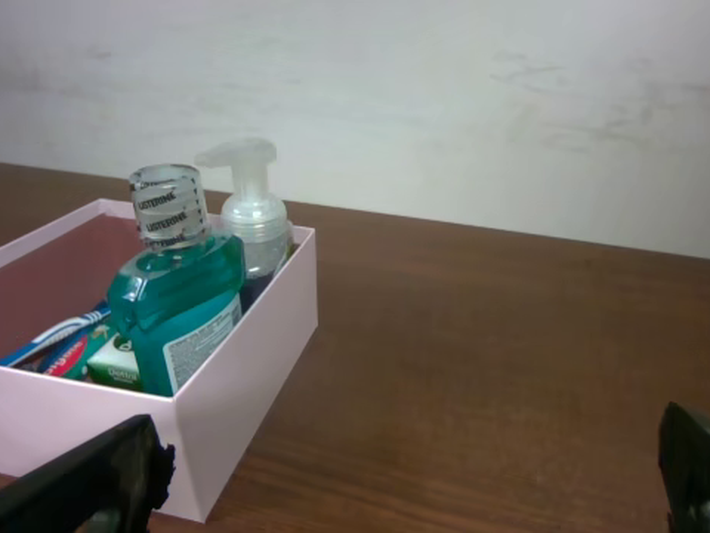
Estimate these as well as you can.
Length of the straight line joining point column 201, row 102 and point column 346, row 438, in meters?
0.510 meters.
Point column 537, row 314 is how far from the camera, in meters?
0.442 meters.
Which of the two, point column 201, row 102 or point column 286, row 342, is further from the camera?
Point column 201, row 102.
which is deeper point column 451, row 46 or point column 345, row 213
Point column 345, row 213.
